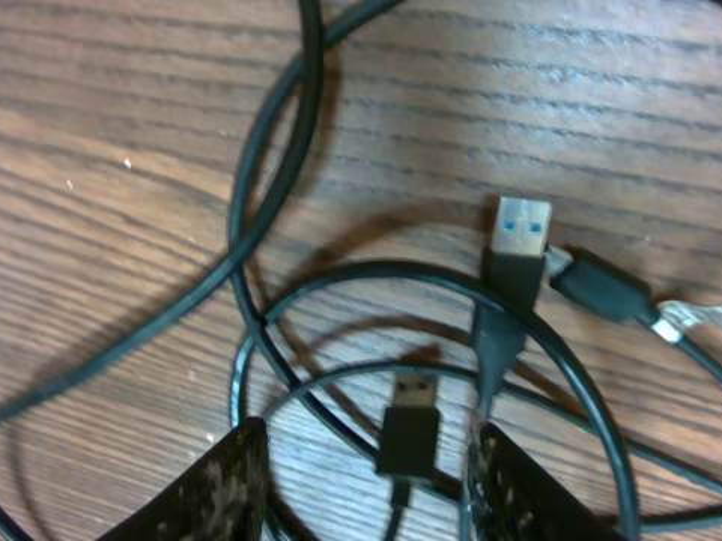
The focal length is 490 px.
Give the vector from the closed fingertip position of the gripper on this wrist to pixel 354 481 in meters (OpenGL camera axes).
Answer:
(-0.004, -0.033, -0.059)

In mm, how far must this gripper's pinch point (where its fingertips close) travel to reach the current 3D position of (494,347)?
41

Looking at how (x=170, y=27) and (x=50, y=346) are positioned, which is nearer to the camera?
(x=170, y=27)

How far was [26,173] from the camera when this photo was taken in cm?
13.9

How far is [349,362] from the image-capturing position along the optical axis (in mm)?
141

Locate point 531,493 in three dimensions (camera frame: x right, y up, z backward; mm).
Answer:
(23, -30, -65)

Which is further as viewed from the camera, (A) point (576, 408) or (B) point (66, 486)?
(B) point (66, 486)

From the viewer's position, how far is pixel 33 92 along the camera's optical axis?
0.431 ft

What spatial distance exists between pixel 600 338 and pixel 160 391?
131 mm

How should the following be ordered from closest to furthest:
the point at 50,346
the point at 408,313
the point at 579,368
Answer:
the point at 579,368 < the point at 408,313 < the point at 50,346

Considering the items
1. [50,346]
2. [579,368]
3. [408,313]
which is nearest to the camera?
[579,368]

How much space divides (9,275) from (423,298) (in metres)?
0.126

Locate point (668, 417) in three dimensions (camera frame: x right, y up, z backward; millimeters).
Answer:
(84, -40, -131)

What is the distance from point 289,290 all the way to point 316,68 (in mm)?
57

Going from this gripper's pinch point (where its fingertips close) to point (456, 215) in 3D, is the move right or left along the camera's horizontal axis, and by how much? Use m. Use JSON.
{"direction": "right", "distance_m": 0.023}

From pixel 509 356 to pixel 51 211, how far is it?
0.435 feet

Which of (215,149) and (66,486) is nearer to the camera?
(215,149)

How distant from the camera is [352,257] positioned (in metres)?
0.131

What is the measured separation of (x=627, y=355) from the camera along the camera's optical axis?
127mm

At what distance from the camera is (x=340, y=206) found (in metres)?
0.128

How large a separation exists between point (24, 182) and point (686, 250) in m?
0.178

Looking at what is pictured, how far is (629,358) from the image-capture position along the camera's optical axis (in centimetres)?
12.7

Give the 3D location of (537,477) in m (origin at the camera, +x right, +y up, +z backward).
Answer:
(0.025, -0.030, -0.069)

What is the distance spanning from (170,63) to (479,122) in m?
0.078

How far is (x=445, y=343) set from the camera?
0.134m

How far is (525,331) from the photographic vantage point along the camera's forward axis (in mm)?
115

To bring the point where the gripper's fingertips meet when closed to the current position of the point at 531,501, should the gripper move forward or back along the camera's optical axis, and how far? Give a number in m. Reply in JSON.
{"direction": "back", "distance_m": 0.033}
